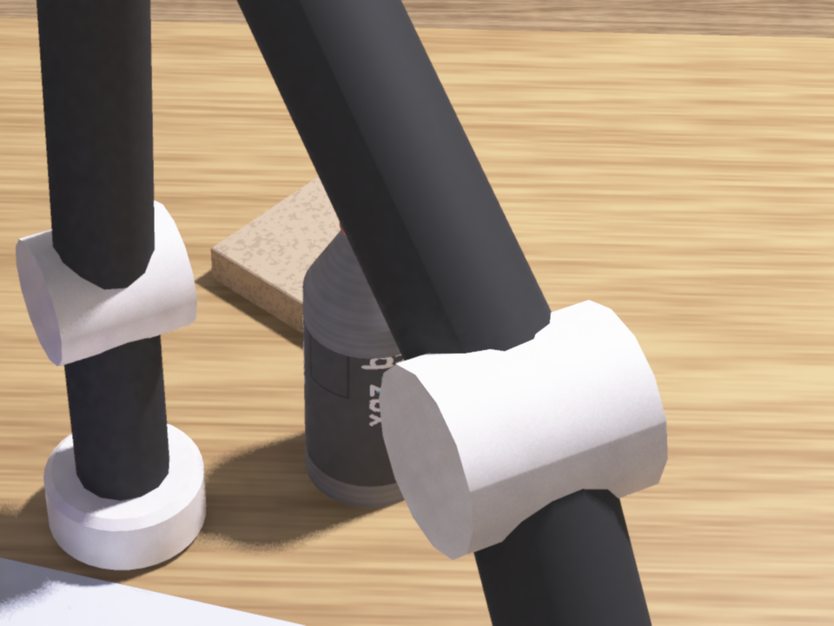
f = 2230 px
1. Is pixel (371, 79) nearer to the point the photo was taken from than pixel (297, 546)? Return a boolean.
True
2. How far into the scene is pixel (3, 69), counting from the camera?
1.37 metres, roughly.
3. Tell me by how much pixel (813, 172) is farther from the camera than pixel (157, 489).
Roughly 0.25 metres.
4. How far away does pixel (300, 218) sit from the point where this was shot?
It's about 1.23 metres away.
